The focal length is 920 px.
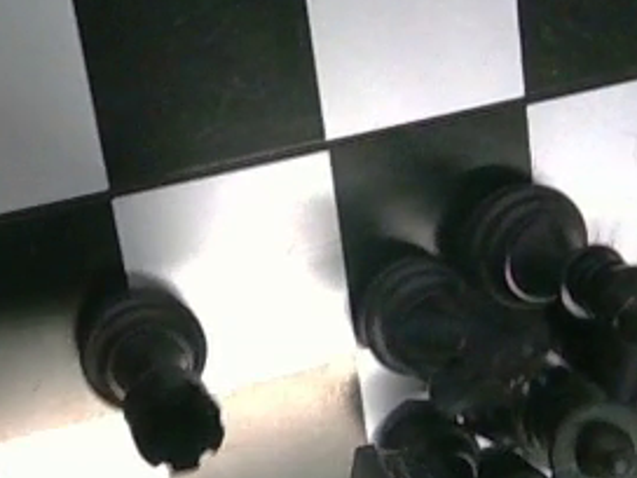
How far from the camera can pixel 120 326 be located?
122mm

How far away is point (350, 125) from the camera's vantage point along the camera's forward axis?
13.2 cm

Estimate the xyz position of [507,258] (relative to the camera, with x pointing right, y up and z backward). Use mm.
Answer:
(26, -3, -137)

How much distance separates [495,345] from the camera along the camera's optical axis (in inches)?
4.76

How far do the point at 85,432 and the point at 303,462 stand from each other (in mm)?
34

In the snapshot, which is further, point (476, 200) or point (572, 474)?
point (476, 200)

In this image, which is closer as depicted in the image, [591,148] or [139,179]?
[139,179]

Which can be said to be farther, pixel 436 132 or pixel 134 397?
pixel 436 132

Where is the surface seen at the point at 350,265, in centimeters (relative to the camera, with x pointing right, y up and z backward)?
(0.4, -0.4, -13.8)

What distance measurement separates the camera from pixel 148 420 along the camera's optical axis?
4.13 inches

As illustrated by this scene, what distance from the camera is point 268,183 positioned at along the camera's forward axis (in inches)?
5.12

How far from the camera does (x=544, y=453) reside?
0.379 ft

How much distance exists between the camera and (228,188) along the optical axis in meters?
0.13

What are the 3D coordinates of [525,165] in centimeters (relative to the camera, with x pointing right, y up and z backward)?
(3.1, 1.1, -14.4)

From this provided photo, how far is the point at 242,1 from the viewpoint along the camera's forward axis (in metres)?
0.12

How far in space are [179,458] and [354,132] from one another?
0.05m

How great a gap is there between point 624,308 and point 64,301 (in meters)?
0.07

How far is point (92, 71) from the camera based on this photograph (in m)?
0.12

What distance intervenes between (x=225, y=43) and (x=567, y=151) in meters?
0.06

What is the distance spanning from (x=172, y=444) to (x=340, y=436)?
0.150 feet
